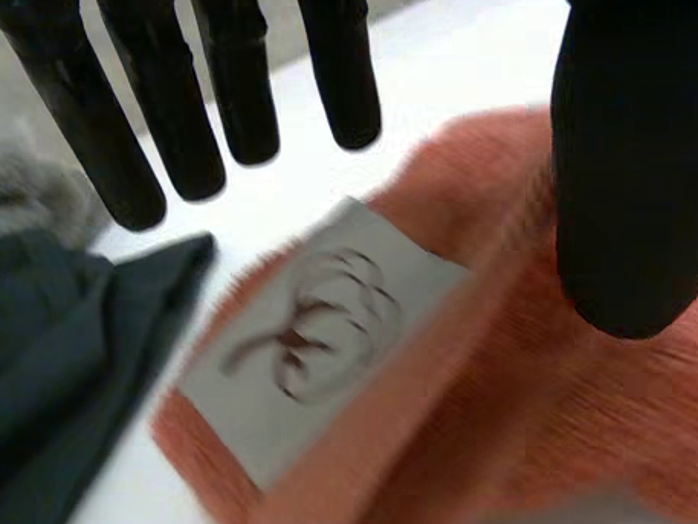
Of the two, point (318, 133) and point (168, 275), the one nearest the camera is point (168, 275).
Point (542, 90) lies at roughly 30.2 centimetres from the camera.
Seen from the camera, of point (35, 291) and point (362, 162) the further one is point (362, 162).
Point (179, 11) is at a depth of 55.0 centimetres.
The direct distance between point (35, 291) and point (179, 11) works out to 38.8 centimetres.
